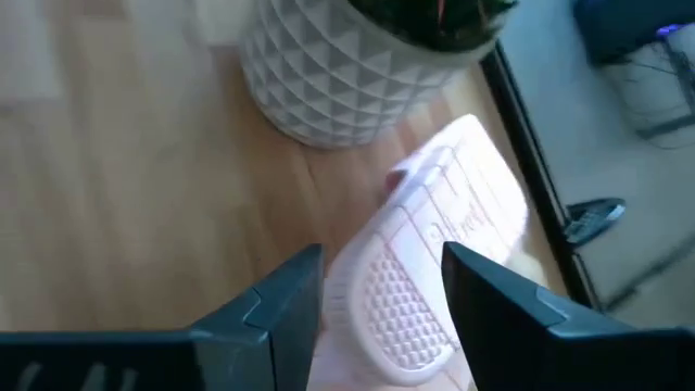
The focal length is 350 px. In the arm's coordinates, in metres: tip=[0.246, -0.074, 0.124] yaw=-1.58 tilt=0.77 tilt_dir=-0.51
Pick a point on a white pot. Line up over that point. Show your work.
White pot: at (339, 77)
Spot straight below the gripper: (279, 280)
Error right in the picture: about 0.003 m
Error up in the picture: about 0.097 m
Picture right, in the arm's axes = (cos(yaw), sin(yaw)) = (cos(-1.58), sin(-1.58)) = (-0.009, -1.000)
Picture up, in the arm's axes = (-sin(yaw), cos(yaw)) = (1.000, -0.009)
Move = error right * picture right + error up * picture up = 0.003 * (-0.009, -1.000) + 0.097 * (1.000, -0.009) = (0.097, -0.004) m
Target = tip + move = (0.246, -0.074) + (0.097, -0.004) = (0.343, -0.078) m
Distance to move = sqrt(0.097^2 + (-0.004)^2) = 0.097 m
Lined up already (within 0.02 m)? 0.097 >= 0.02, so no
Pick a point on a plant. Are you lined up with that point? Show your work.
Plant: at (440, 25)
Spot straight below the gripper: (279, 280)
Error right in the picture: about 0.031 m
Error up in the picture: about 0.103 m
Picture right, in the arm's axes = (cos(yaw), sin(yaw)) = (cos(-1.58), sin(-1.58)) = (-0.009, -1.000)
Picture up, in the arm's axes = (-sin(yaw), cos(yaw)) = (1.000, -0.009)
Move = error right * picture right + error up * picture up = 0.031 * (-0.009, -1.000) + 0.103 * (1.000, -0.009) = (0.103, -0.032) m
Target = tip + move = (0.246, -0.074) + (0.103, -0.032) = (0.349, -0.106) m
Distance to move = sqrt(0.103^2 + (-0.032)^2) = 0.108 m
Lined up (within 0.02 m)? 0.108 >= 0.02, so no
